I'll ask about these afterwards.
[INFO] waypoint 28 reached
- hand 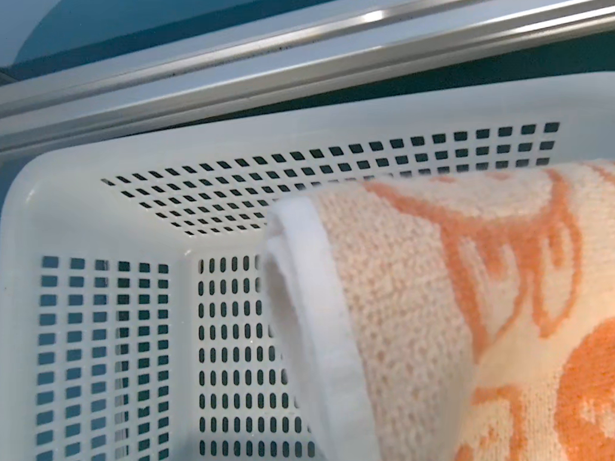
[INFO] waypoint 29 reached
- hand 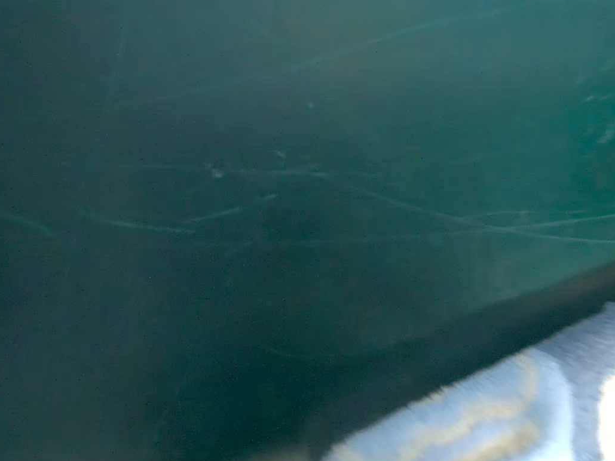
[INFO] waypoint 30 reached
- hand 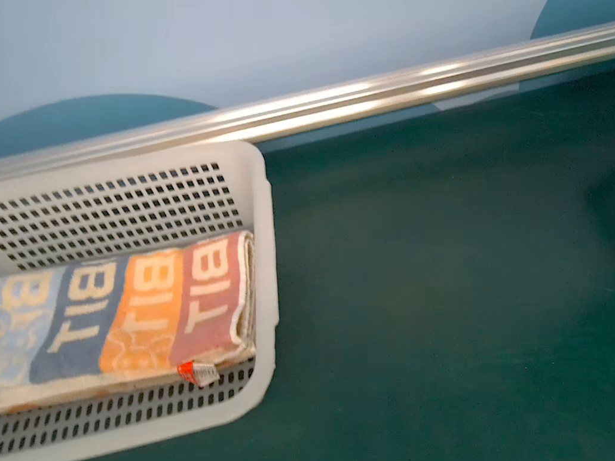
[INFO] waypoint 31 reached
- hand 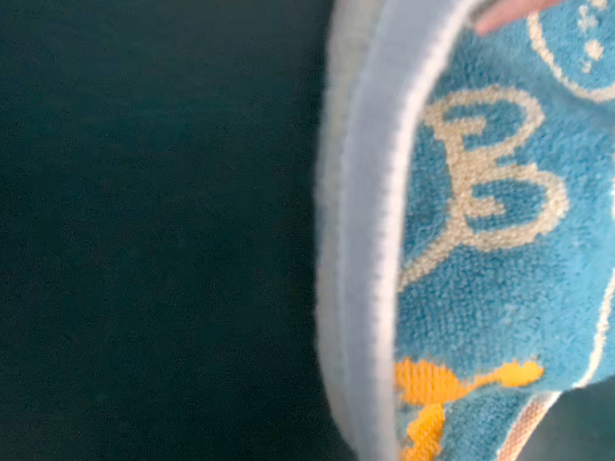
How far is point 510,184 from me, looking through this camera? 8.9 centimetres
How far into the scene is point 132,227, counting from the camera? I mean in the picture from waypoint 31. 9.4 centimetres
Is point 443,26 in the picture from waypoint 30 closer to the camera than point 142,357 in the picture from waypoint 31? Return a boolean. false
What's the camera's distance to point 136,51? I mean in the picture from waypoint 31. 9.3 centimetres
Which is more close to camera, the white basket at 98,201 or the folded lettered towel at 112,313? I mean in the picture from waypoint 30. the folded lettered towel
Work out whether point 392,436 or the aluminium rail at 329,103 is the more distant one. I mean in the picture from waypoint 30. the aluminium rail at 329,103
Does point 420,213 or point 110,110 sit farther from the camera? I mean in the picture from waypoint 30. point 110,110
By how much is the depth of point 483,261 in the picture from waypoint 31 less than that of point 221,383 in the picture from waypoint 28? 23.7 centimetres
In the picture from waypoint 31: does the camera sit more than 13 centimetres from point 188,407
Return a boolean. false
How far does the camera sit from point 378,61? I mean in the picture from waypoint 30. 50.6 centimetres
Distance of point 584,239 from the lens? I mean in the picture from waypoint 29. 10.5 centimetres
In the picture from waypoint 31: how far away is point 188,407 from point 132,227 3.8 centimetres
